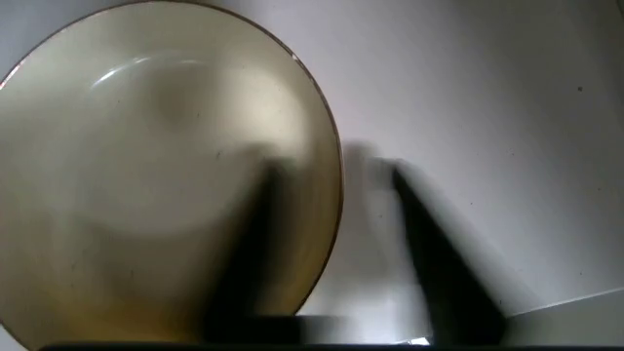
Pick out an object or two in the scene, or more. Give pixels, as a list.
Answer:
- smaller cream dish (146, 175)

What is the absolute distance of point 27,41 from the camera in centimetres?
17.8

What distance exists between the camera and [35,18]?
182mm
